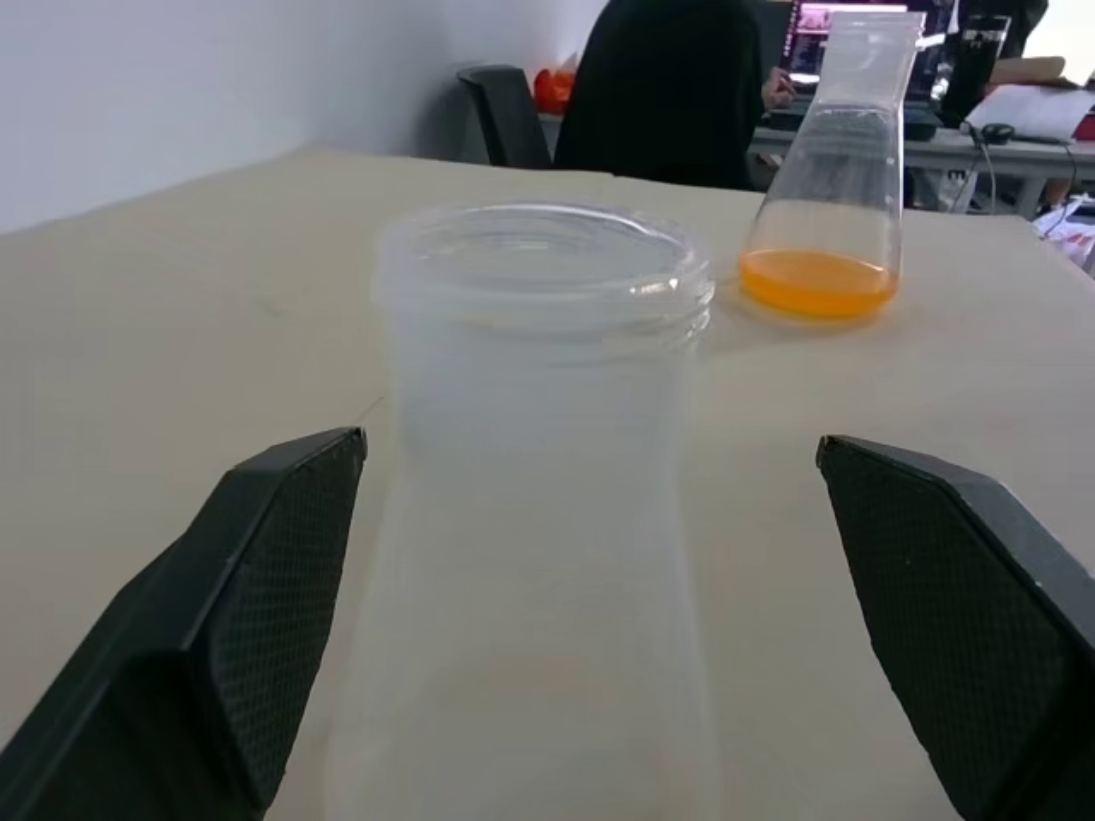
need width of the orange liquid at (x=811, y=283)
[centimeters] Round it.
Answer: around 4 centimeters
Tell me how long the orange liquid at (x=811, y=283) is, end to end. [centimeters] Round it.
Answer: around 9 centimeters
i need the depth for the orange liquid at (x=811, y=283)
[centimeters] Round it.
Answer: around 39 centimeters
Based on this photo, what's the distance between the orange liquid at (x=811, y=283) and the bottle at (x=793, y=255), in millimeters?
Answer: around 20 millimeters
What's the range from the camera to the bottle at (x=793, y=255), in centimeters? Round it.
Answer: around 39 centimeters
